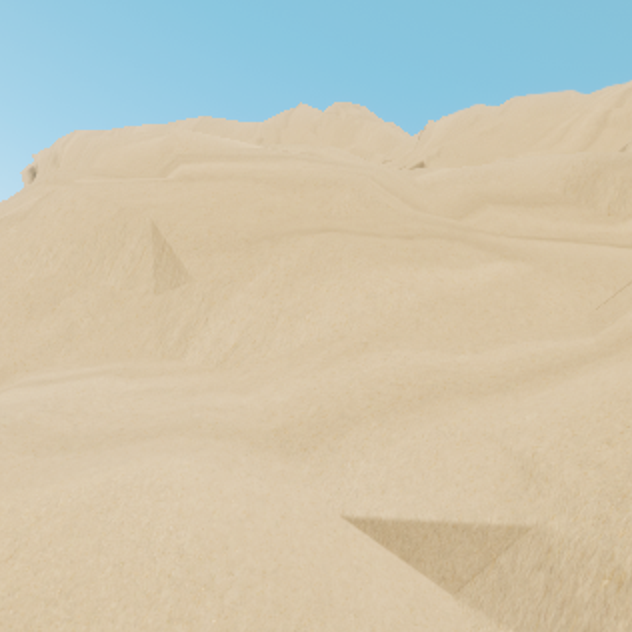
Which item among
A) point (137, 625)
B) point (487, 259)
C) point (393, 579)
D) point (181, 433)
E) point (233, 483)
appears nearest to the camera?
point (137, 625)

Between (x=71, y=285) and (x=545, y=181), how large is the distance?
4889mm

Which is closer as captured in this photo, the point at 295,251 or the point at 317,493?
the point at 317,493

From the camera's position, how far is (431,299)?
13.1ft

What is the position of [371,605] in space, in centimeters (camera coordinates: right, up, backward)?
(18, -99, -213)

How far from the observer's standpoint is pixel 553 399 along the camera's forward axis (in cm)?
281

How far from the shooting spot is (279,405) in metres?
3.09

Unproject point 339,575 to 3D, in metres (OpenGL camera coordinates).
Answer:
(0.08, -0.92, -2.20)

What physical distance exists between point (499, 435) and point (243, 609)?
1.28 m

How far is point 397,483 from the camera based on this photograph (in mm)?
2542

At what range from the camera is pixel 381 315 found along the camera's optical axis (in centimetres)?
383

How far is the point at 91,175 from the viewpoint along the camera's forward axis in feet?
19.9

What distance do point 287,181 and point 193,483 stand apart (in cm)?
361

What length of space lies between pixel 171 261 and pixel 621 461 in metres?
3.02

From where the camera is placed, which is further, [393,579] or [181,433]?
[181,433]

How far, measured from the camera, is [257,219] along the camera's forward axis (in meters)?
4.84

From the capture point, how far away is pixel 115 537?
207 cm

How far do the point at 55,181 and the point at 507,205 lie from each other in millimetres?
4128

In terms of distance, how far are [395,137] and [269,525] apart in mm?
24021

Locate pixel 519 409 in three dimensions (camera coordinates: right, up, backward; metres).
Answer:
(0.86, -0.41, -2.81)

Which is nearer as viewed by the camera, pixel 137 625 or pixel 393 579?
pixel 137 625

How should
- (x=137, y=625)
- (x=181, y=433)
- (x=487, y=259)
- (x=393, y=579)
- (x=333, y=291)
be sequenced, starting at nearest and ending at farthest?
(x=137, y=625) → (x=393, y=579) → (x=181, y=433) → (x=333, y=291) → (x=487, y=259)

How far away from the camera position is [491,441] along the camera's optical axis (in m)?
2.64
